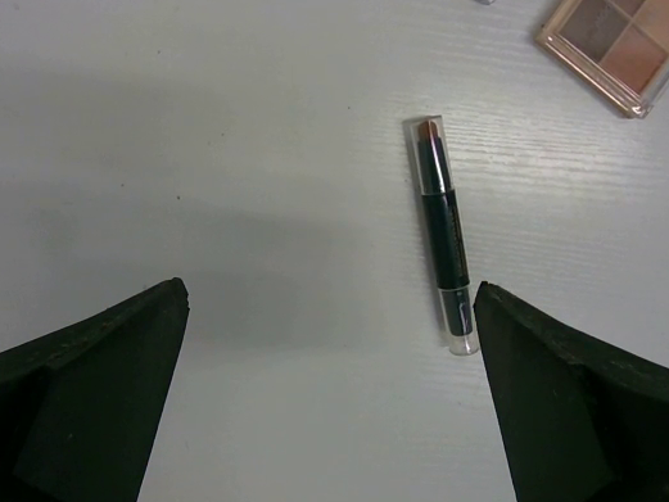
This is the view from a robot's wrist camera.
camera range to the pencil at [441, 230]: 245 mm
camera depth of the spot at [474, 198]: 254 mm
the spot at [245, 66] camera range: 237 mm
